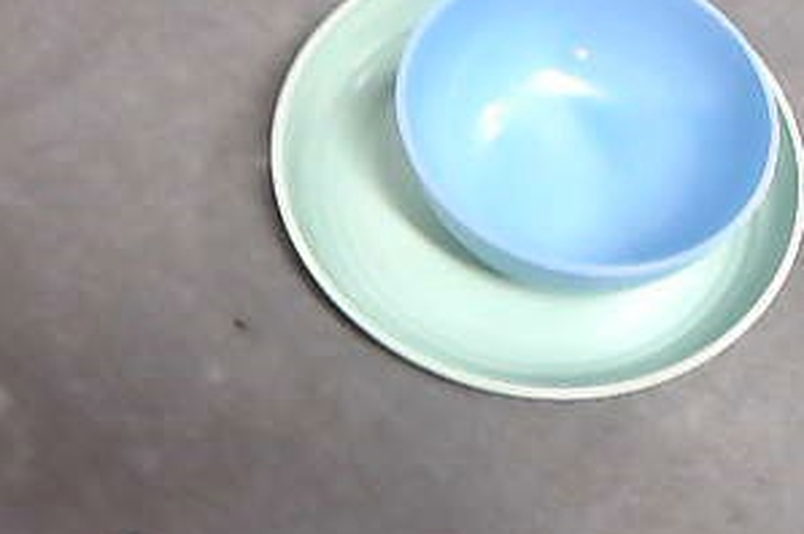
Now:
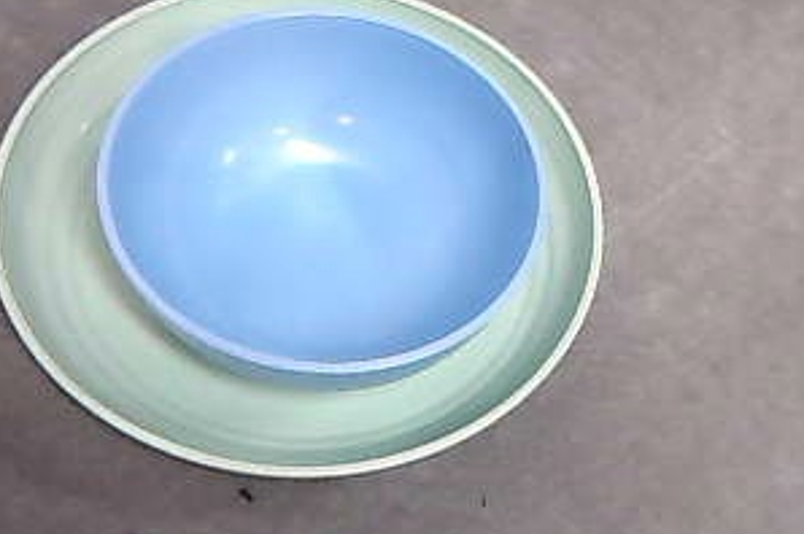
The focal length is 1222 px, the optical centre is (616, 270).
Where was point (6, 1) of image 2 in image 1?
[11, 159]
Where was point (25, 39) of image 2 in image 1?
[34, 199]
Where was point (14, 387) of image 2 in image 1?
out of view
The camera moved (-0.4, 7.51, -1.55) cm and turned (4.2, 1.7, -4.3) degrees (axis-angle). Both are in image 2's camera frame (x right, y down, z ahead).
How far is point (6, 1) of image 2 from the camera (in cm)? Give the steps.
Same point in image 1: (11, 159)
Lens distortion: small
Corrected for the turn = (11, 159) rotated by (-4.2, -1.7, 4.3) degrees = (-25, 201)
Parallax in y = 201 - 1 = 200 px
Pixels from centre = 201 - 270 = -69 px
Depth = (focal length * move down - pixels from centre * move ahead) / parallax = (1222 * 7.51 - (-69) * (-1.55)) / 200 = (9177.22 - 106.95) / 200 = 9070.27 / 200 = 45.4 cm
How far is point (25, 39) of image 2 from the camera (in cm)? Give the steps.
Same point in image 1: (34, 199)
Lens distortion: small
Corrected for the turn = (34, 199) rotated by (-4.2, -1.7, 4.3) degrees = (-6, 243)
Parallax in y = 243 - 39 = 204 px
Pixels from centre = 243 - 270 = -27 px
Depth = (focal length * move down - pixels from centre * move ahead) / parallax = (1222 * 7.51 - (-27) * (-1.55)) / 204 = (9177.22 - 41.85) / 204 = 9135.37 / 204 = 44.8 cm
